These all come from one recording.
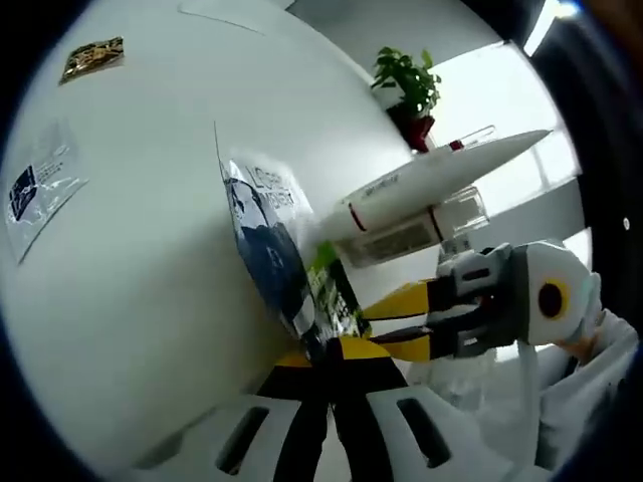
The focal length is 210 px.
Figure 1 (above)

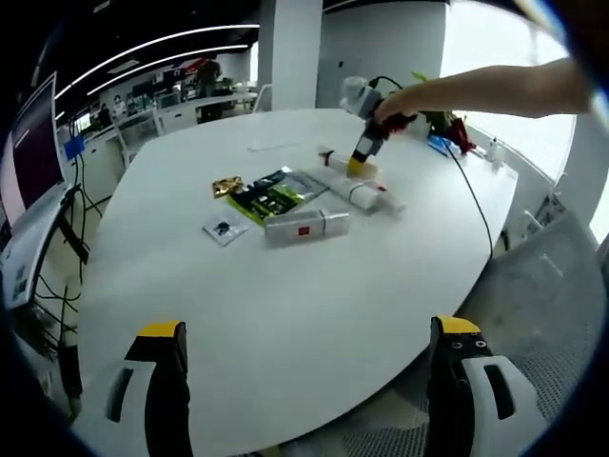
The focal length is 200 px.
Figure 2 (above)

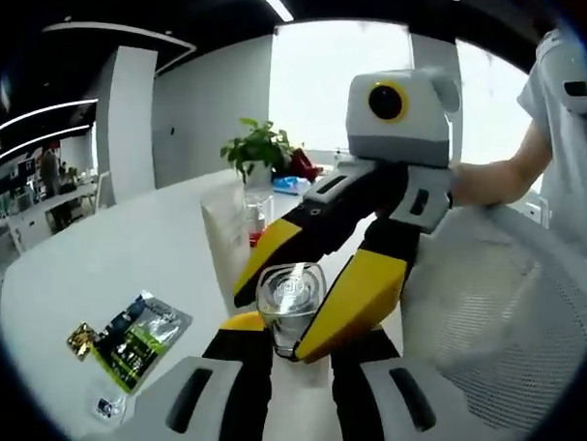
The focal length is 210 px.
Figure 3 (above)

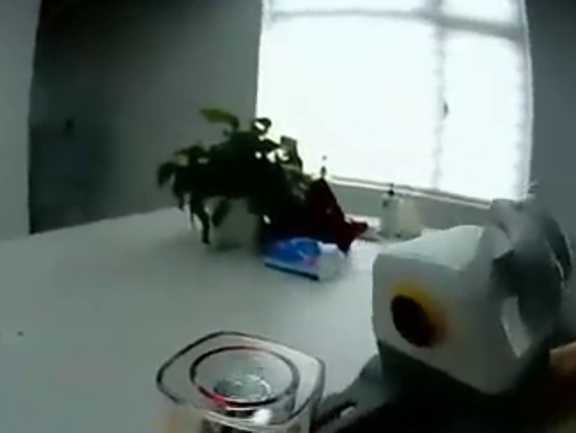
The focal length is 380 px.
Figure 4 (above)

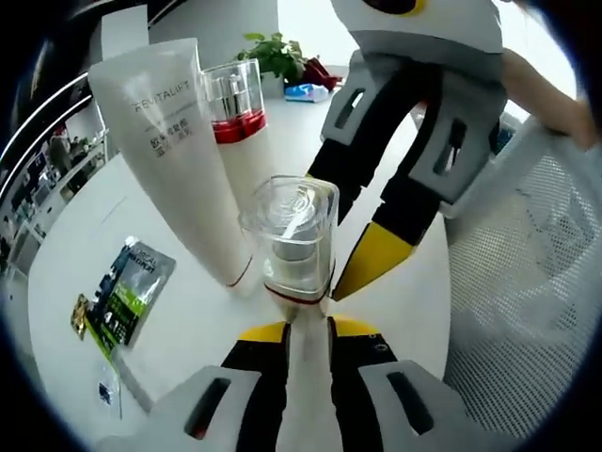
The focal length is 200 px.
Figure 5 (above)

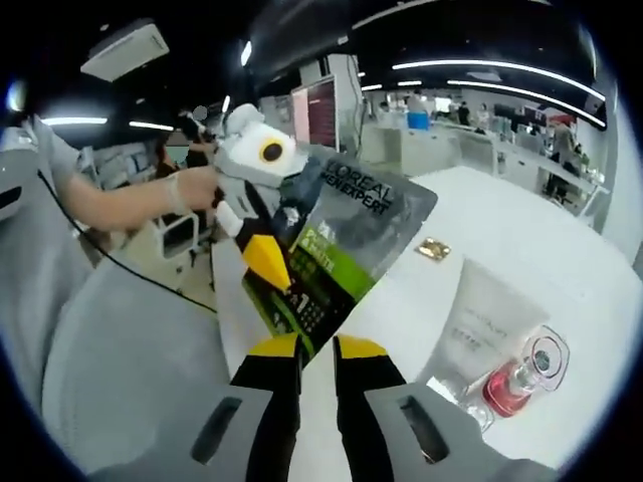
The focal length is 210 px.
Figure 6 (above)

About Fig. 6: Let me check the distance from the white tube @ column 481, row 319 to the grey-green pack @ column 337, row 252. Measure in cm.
10.4cm
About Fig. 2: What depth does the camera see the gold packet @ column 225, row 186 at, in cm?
38.0cm
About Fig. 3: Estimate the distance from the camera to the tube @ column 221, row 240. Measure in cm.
15.3cm
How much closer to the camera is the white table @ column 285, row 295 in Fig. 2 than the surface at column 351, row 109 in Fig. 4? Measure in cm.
210.2cm
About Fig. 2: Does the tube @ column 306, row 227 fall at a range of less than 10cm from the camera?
No
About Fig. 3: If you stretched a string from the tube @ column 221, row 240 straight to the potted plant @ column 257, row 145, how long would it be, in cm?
86.0cm
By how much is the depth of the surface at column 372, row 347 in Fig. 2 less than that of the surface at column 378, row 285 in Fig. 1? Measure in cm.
4.1cm
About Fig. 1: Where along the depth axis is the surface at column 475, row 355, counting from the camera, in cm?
11.3cm
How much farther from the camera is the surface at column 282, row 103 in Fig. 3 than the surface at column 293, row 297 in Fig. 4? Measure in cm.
164.2cm
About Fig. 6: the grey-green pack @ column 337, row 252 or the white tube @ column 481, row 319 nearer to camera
The white tube
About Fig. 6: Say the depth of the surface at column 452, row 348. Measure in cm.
10.8cm
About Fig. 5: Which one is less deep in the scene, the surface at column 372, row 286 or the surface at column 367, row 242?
The surface at column 367, row 242
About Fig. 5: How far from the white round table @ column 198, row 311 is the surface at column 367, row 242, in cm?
16.0cm
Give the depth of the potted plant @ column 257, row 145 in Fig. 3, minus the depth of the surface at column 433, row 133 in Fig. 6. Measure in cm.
-119.4cm
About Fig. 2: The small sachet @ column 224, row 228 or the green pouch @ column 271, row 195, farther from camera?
The green pouch
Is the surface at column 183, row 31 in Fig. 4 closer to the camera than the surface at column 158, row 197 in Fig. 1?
No
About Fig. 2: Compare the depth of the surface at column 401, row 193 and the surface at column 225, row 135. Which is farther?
The surface at column 225, row 135
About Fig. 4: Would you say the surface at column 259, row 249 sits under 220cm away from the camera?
Yes
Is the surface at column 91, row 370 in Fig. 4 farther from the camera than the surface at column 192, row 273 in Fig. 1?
Yes
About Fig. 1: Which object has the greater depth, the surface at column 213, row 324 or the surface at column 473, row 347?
The surface at column 473, row 347
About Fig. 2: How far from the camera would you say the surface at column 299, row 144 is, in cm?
57.4cm
